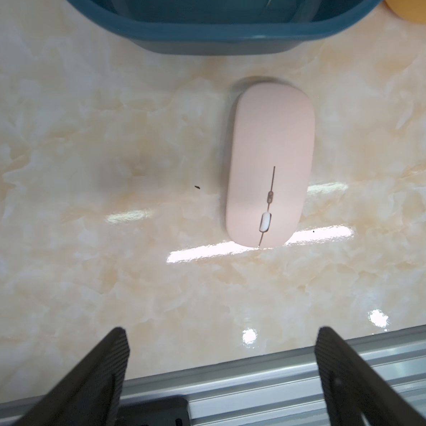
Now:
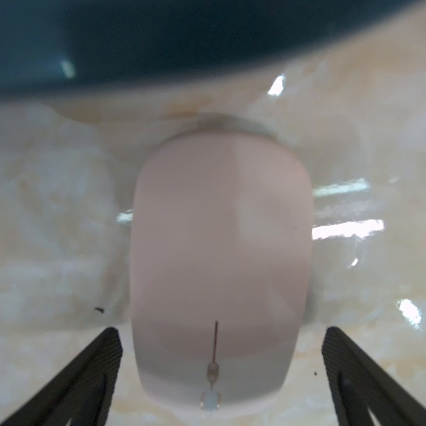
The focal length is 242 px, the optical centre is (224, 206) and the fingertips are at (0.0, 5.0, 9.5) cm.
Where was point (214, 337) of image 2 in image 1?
[272, 175]
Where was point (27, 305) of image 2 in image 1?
[156, 184]
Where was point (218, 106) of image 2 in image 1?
[270, 73]
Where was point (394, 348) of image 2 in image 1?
[354, 213]
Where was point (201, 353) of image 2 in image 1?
[265, 185]
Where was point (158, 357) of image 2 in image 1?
[242, 191]
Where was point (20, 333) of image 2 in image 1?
[148, 203]
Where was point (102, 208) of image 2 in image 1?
[208, 125]
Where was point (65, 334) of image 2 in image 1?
[175, 203]
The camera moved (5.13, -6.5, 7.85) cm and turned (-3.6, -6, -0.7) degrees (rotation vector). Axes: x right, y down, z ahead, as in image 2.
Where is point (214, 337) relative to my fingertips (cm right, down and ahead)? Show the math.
In image 1: (272, 175)
Lens distortion: small
Corrected for the turn = (272, 175) rotated by (3.6, 6, 0.7) degrees = (300, 159)
Disparity in y = 159 - 337 = -178 px
Pixels from centre = 159 - 206 = -47 px
Depth = (focal length * move down - pixels from centre * move ahead) / disparity = (242 * (-6.5) - (-47) * 7.85) / (-178) = (-1573 - (-368.95)) / (-178) = -1204.05 / (-178) = 6.8 cm
Right of the camera ≈ -0.3 cm
Down from the camera ≈ 3.4 cm
Offset = (right, down, depth) - fingertips = (-0.3, 3.4, 6.8) - (0.0, 5.0, 9.5) = (-0.3, -1.6, -2.7) cm
Would the fingertips close on that exact spot? no
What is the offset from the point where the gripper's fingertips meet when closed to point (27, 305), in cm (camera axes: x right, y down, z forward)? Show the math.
In image 1: (156, 184)
Lens distortion: small
Corrected for the turn = (156, 184) rotated by (3.6, 6, 0.7) degrees = (183, 169)
Disparity in x = 183 - 27 = 156 px
Pixels from centre = 183 - 224 = -41 px
Depth = (focal length * move right - pixels from centre * move ahead) / disparity = (242 * 5.13 - (-41) * 7.85) / 156 = (1241.46 - (-321.85)) / 156 = 1563.31 / 156 = 10.0 cm
Right of the camera ≈ -8.2 cm
Down from the camera ≈ 3.9 cm
Offset = (right, down, depth) - fingertips = (-8.2, 3.9, 10.0) - (0.0, 5.0, 9.5) = (-8.2, -1.1, 0.5) cm
Would the fingertips close on that exact spot? no
